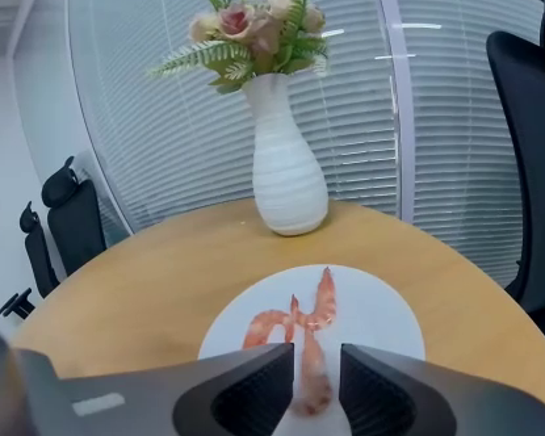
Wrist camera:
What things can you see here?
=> I can see shrimp on a white plate, a white vase with flowers, a table, black chairs, window blinds and a gripper.
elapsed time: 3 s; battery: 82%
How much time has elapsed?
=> The elapsed time is 3 seconds.
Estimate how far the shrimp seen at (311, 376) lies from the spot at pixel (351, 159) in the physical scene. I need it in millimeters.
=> 449
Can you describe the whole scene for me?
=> A round wooden-topped table holds a white plate with shrimp and a white vase of flowers. Black office chairs stand around it, and behind it are glass panels with blinds. Dark gripper jaws reach in from the bottom of the view.
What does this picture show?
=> It shows a gripper in front of a plate of shrimp on a table decorated with a vase of flowers, in an office-like room.
